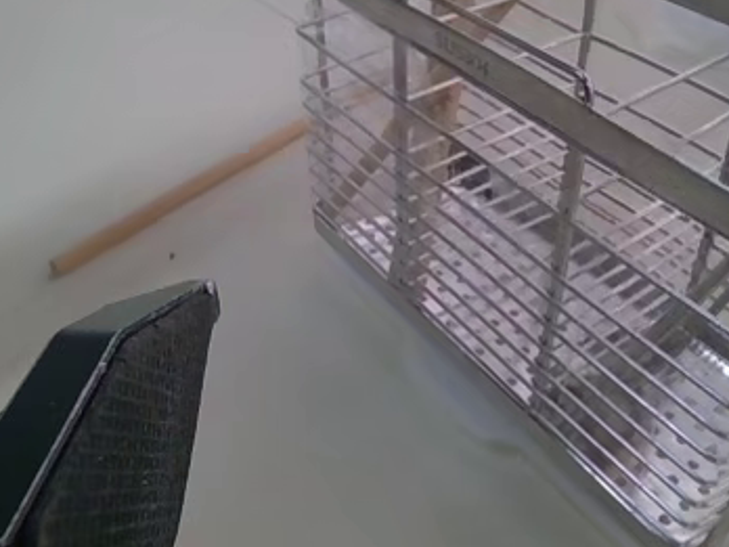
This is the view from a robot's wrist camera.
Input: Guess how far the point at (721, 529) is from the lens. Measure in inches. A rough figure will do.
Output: around 9in
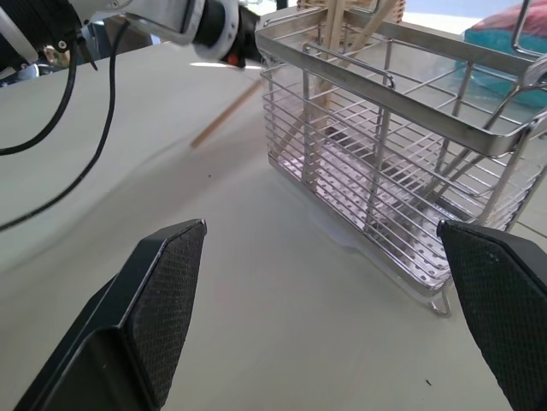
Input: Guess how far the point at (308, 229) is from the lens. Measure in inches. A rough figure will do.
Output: around 11in
